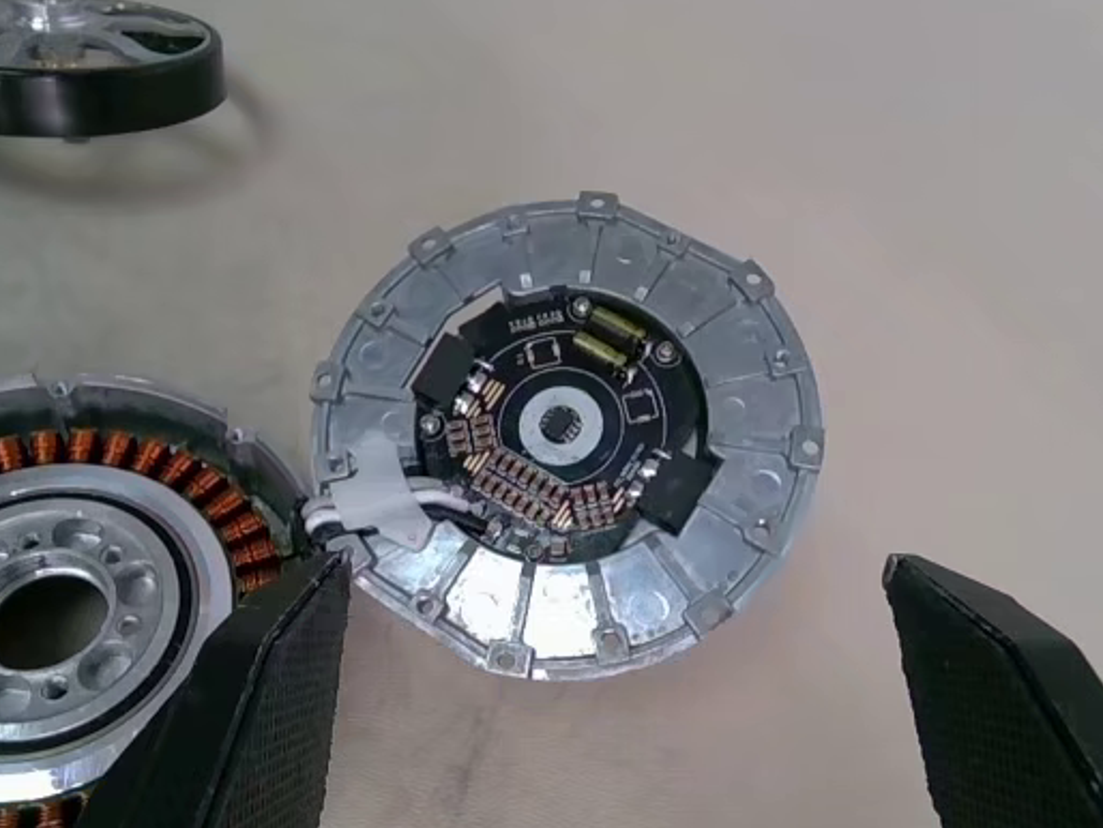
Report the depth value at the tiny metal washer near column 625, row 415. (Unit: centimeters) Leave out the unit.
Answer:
15.6
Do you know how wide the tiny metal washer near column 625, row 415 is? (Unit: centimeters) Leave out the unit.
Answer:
9.0
